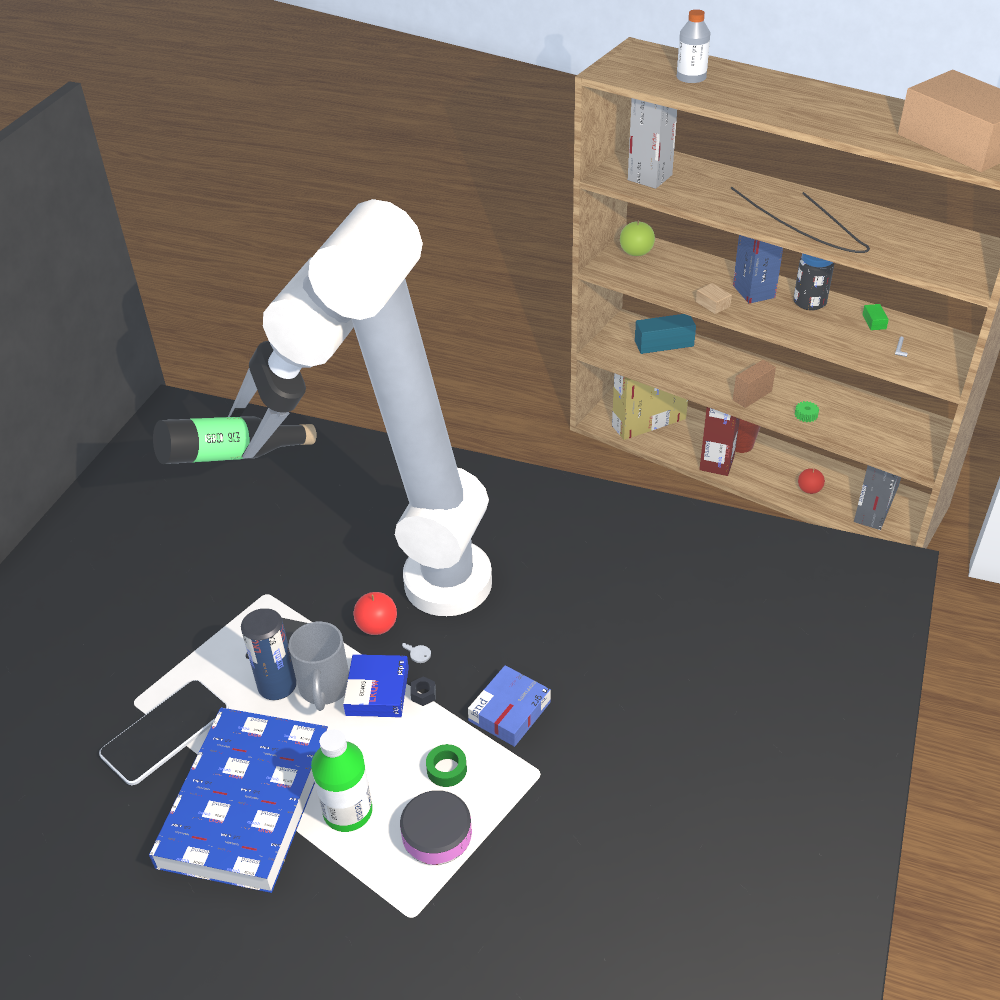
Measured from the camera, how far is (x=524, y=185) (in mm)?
3910

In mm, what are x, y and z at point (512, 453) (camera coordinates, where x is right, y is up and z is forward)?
(31, 115, 2947)

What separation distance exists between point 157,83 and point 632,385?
107.03 inches

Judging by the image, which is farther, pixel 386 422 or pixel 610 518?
pixel 610 518

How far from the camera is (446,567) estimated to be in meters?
1.63

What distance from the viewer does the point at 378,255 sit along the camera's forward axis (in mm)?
1332

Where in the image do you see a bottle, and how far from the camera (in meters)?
[341,782], 1.379 meters

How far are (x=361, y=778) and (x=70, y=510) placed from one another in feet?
2.52

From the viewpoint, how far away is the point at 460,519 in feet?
5.25

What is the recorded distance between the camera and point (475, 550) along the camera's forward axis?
1.74m

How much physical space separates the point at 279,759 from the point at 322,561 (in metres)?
0.38

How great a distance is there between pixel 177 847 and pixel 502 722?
422mm

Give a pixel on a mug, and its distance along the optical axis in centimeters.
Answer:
[322,674], 154.6 centimeters

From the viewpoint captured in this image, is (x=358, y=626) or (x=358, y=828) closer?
(x=358, y=828)

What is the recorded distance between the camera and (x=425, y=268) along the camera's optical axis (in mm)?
3566

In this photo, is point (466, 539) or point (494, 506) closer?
point (466, 539)

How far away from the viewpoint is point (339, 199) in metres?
3.88

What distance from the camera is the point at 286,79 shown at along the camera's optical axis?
455.4 centimetres

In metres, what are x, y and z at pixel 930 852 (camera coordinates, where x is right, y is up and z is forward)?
(0.772, -0.632, 2.130)
